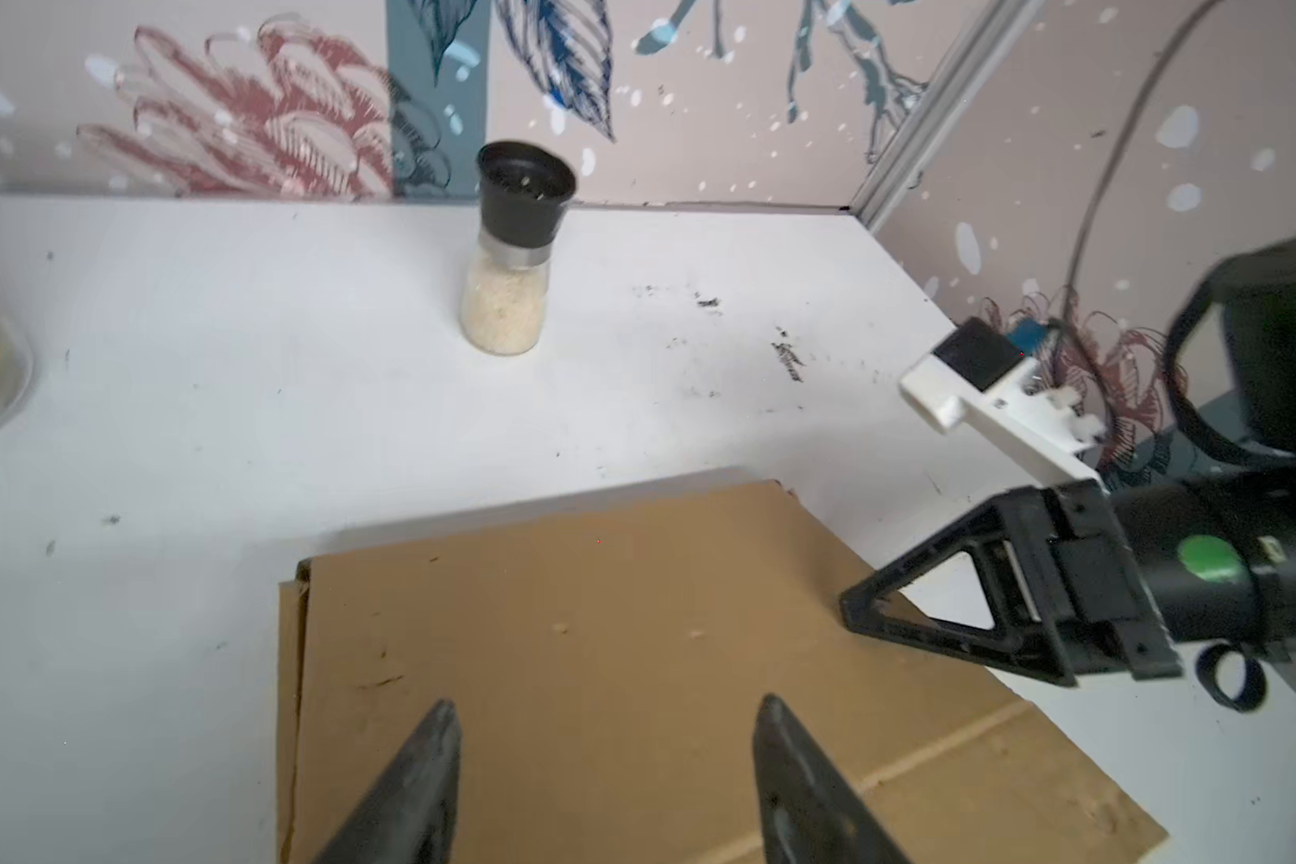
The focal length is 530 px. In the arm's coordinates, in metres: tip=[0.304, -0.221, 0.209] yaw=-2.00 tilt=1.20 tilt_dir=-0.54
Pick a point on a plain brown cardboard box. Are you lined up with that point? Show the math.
Plain brown cardboard box: at (610, 632)
Where the gripper would land, going straight down: (514, 805)
Error right in the picture ≈ 0.037 m
Error up in the picture ≈ 0.060 m
Picture right, in the arm's axes = (cos(yaw), sin(yaw)) = (cos(-2.00), sin(-2.00)) = (-0.416, -0.909)
Picture up, in the arm's axes = (-sin(yaw), cos(yaw)) = (0.909, -0.416)
Move = error right × picture right + error up × picture up = 0.037 × (-0.416, -0.909) + 0.060 × (0.909, -0.416) = (0.039, -0.059) m
Target = tip + move = (0.304, -0.221) + (0.039, -0.059) = (0.343, -0.280) m
Distance to move = √(0.039² + (-0.059)²) = 0.071 m
Lined up (within 0.02 m)? 0.071 ≥ 0.02, so no
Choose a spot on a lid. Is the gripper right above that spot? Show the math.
Lid: at (525, 179)
Where the gripper would land, going straight down: (514, 805)
Error right in the picture ≈ -0.029 m, ignoring height (the point only appears right of the landing spot because of the viewpoint)
Error up in the picture ≈ 0.303 m
Picture right, in the arm's axes = (cos(yaw), sin(yaw)) = (cos(-2.00), sin(-2.00)) = (-0.416, -0.909)
Picture up, in the arm's axes = (-sin(yaw), cos(yaw)) = (0.909, -0.416)
Move = error right × picture right + error up × picture up = -0.029 × (-0.416, -0.909) + 0.303 × (0.909, -0.416) = (0.287, -0.100) m
Target = tip + move = (0.304, -0.221) + (0.287, -0.100) = (0.591, -0.321) m
Distance to move = √(0.287² + (-0.100)²) = 0.304 m
Lined up (within 0.02 m)? 0.304 ≥ 0.02, so no
